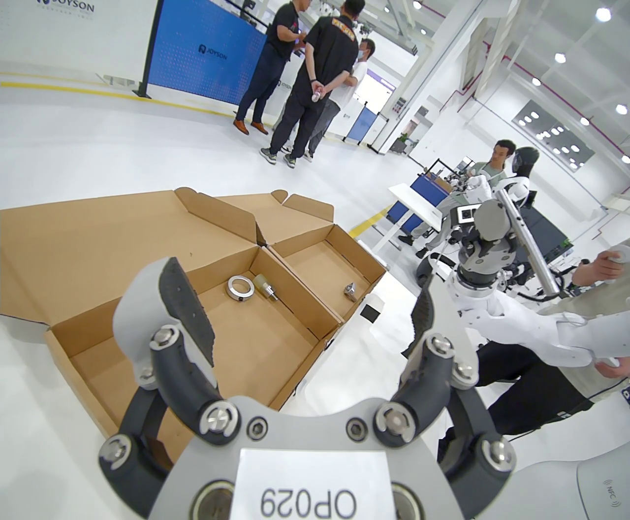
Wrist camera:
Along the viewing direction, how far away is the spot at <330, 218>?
0.705 meters
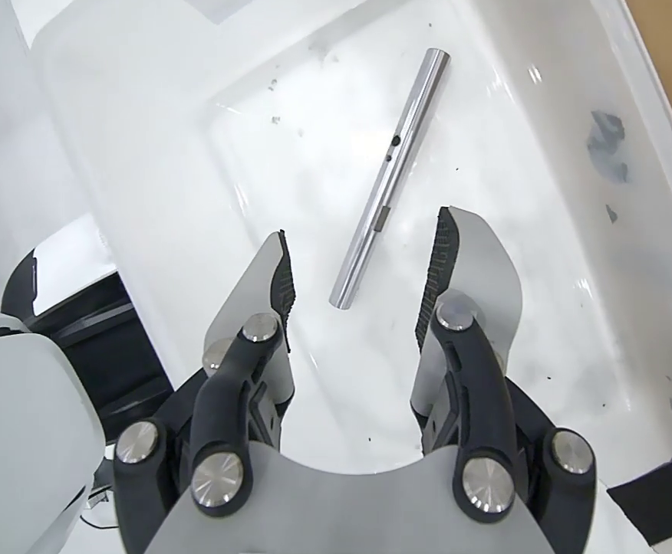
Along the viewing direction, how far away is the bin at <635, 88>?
0.092 meters
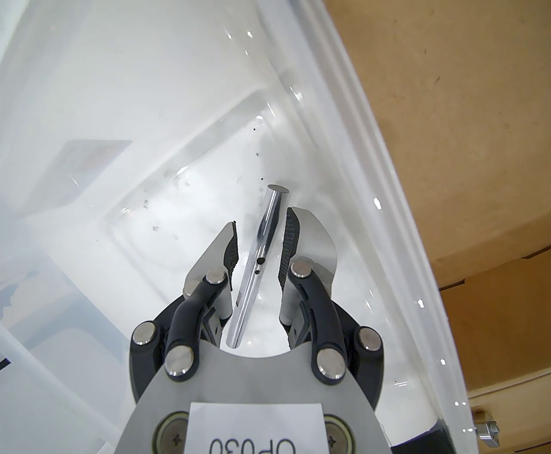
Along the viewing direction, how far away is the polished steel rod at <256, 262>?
0.142 meters
